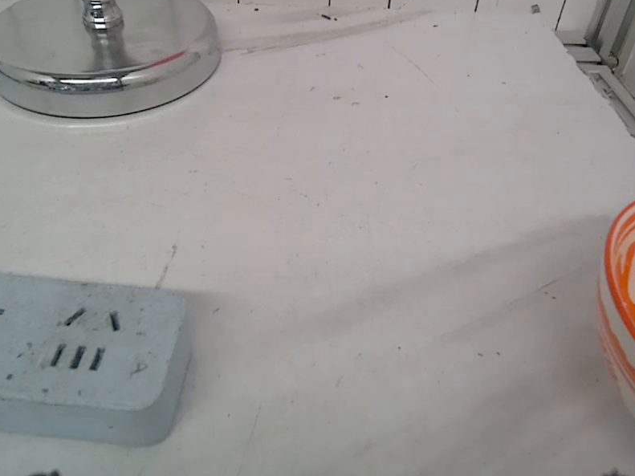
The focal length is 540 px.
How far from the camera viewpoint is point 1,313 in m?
0.198

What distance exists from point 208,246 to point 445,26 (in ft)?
0.993

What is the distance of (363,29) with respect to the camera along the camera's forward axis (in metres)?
0.437

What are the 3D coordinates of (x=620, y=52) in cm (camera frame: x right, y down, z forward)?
(26.2, -15.1, 45.0)

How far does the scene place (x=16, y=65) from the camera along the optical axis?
325 mm

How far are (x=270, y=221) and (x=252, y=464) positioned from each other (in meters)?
0.114

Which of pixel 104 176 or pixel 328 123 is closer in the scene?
pixel 104 176

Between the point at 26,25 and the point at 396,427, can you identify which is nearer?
the point at 396,427

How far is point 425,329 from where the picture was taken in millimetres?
231

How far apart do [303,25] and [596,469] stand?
36.0 cm

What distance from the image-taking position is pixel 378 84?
1.220ft

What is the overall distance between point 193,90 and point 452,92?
0.177 meters

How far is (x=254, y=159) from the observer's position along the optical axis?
1.003ft

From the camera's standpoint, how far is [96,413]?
17.9 centimetres

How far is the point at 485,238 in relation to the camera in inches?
10.63

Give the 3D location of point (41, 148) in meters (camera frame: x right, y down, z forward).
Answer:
(-0.155, -0.048, 0.304)

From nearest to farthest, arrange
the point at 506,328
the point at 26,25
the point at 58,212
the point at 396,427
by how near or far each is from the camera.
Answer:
1. the point at 396,427
2. the point at 506,328
3. the point at 58,212
4. the point at 26,25

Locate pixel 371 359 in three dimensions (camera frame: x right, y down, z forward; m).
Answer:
(0.022, 0.044, 0.220)

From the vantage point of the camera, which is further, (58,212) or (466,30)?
(466,30)

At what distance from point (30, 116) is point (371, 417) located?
25.9 cm

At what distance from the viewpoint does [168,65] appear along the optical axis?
1.098ft

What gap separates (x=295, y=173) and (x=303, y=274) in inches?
2.75

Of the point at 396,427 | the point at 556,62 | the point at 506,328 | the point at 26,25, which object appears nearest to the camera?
the point at 396,427
